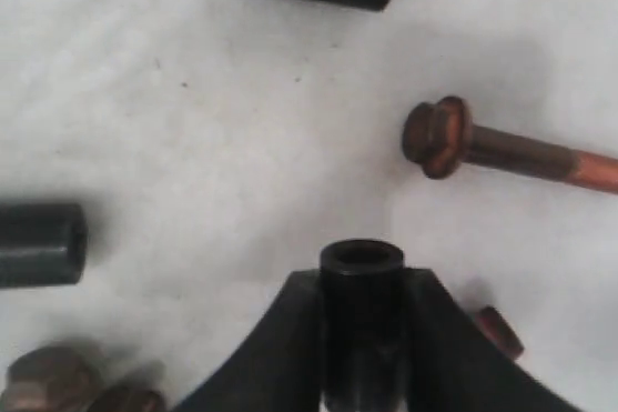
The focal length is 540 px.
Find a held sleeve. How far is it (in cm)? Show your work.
Pixel: (363, 358)
Edge pixels: (326, 331), (404, 330)
Apparent span = sqrt((404 - 326)^2 + (331 - 330)^2) = 78 px
Actual span: about 1.5 cm
Distance = focal length * actual span / apparent span = 540 * 1.5 / 78 = 10.4 cm
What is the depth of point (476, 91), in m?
0.126
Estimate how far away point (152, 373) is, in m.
0.121
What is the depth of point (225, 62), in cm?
11.0
